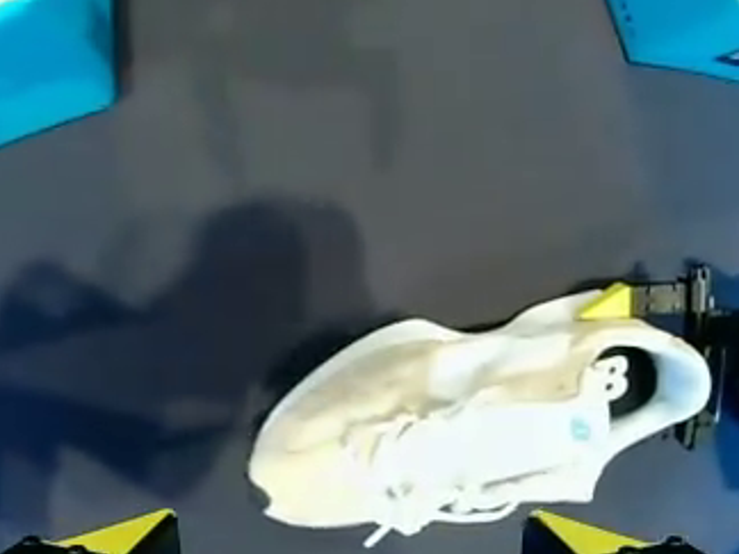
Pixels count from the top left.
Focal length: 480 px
Q1. I wonder if the spot at (156, 470) is further away from the camera than the spot at (680, 181). Format: JSON
A1. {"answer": false}

Q2. quick check: the spot at (76, 375) or the spot at (466, 160) closer to cam? Format: JSON
A2. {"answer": "spot at (76, 375)"}

Q3. I'd like to know the distance between the spot at (76, 375) and the spot at (466, 160). (Unit: centimetres) Format: JSON
A3. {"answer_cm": 30.1}

Q4. Which is nearer to us in this shot, the spot at (632, 384) or the spot at (425, 418)? Format: JSON
A4. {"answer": "spot at (425, 418)"}

